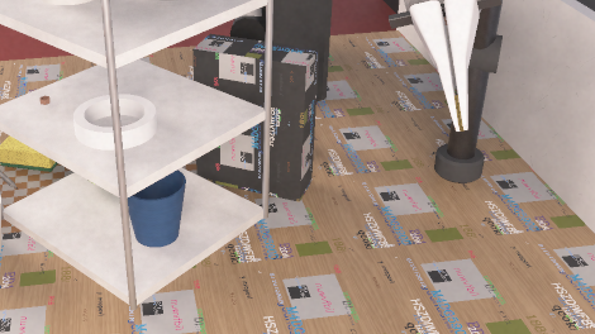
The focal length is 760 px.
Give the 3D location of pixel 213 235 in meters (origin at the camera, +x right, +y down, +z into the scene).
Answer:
(-0.112, 0.092, 1.020)

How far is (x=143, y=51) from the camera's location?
773 mm

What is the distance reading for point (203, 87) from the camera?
1042 mm

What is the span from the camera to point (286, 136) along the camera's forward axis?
3.503ft

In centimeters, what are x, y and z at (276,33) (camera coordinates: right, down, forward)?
(-3.7, -23.4, 133.5)

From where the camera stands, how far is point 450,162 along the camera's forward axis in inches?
45.97

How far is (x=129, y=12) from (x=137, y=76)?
0.23 meters

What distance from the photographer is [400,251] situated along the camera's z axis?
3.396 feet

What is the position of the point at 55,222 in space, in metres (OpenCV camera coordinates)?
(-0.334, 0.077, 1.028)

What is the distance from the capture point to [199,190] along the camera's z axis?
3.641 ft

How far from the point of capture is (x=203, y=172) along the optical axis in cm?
114.6

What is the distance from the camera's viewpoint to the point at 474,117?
113.4cm

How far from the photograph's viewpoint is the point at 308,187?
1.15 metres
